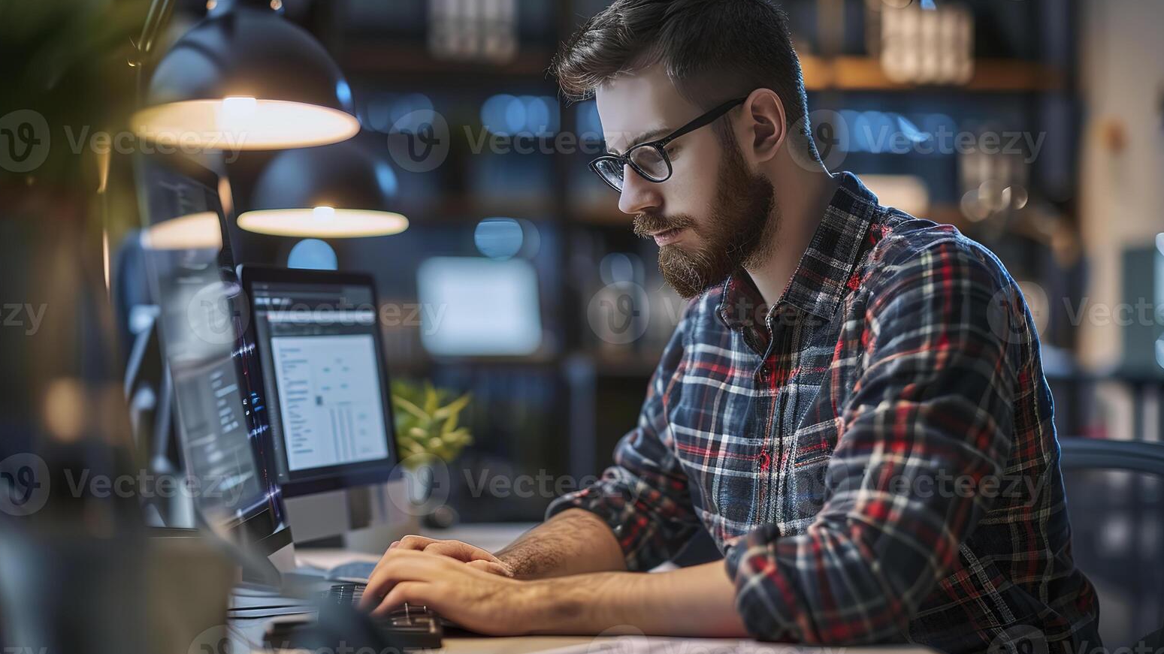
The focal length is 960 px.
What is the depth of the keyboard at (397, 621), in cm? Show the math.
Opposite edges: (329, 592), (443, 635)
True size ≈ 10.9 cm
Size in pixels = sqrt((443 - 329)^2 + (635 - 592)^2) = 122 px
Distance from the camera = focal length * true size / size in pixels = 960 * 10.9 / 122 = 85.8 cm
